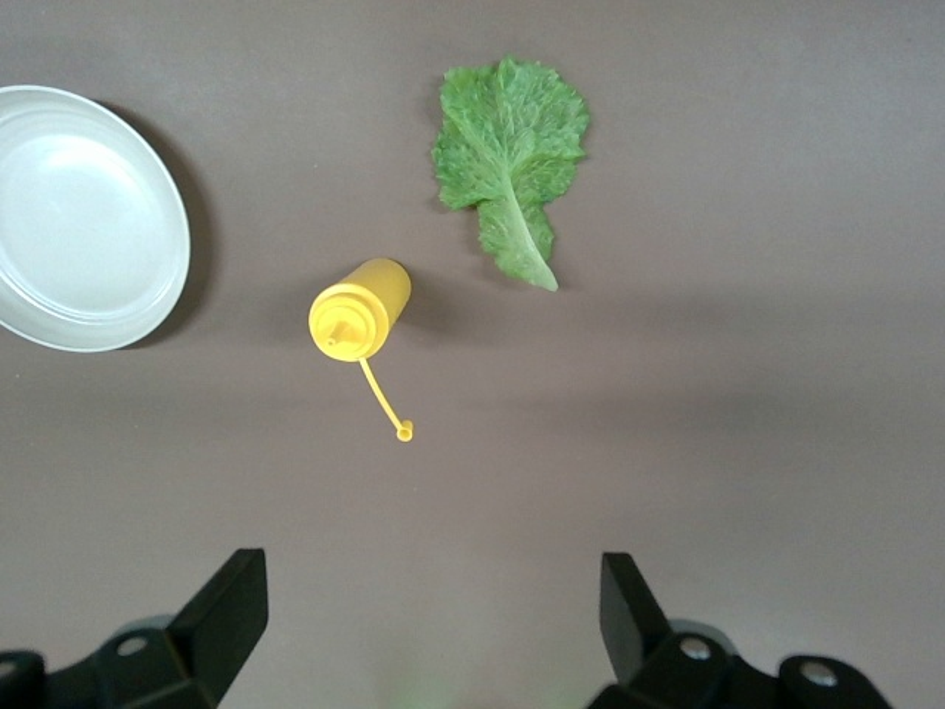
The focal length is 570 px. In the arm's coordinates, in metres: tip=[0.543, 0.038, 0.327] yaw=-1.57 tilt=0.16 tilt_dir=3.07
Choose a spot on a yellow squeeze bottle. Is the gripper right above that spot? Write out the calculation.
Yellow squeeze bottle: at (352, 316)
Spot straight below the gripper: (463, 322)
Error right in the picture ≈ -0.060 m
Error up in the picture ≈ 0.036 m
Picture right, in the arm's axes = (cos(yaw), sin(yaw)) = (cos(-1.57), sin(-1.57)) = (0.001, -1.000)
Picture up, in the arm's axes = (-sin(yaw), cos(yaw)) = (1.000, 0.001)
Move = error right · picture right + error up · picture up = -0.060 · (0.001, -1.000) + 0.036 · (1.000, 0.001) = (0.036, 0.060) m
New position = tip + move = (0.543, 0.038) + (0.036, 0.060) = (0.579, 0.098) m
Distance to move = √(0.036² + 0.060²) = 0.070 m
Lined up (within 0.02 m)? 0.070 ≥ 0.02, so no
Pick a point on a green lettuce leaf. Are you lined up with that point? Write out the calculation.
Green lettuce leaf: at (507, 151)
Spot straight below the gripper: (463, 322)
Error right in the picture ≈ 0.035 m
Error up in the picture ≈ 0.134 m
Picture right, in the arm's axes = (cos(yaw), sin(yaw)) = (cos(-1.57), sin(-1.57)) = (0.001, -1.000)
Picture up, in the arm's axes = (-sin(yaw), cos(yaw)) = (1.000, 0.001)
Move = error right · picture right + error up · picture up = 0.035 · (0.001, -1.000) + 0.134 · (1.000, 0.001) = (0.134, -0.035) m
New position = tip + move = (0.543, 0.038) + (0.134, -0.035) = (0.677, 0.003) m
Distance to move = √(0.134² + (-0.035)²) = 0.138 m
Lined up (within 0.02 m)? 0.138 ≥ 0.02, so no
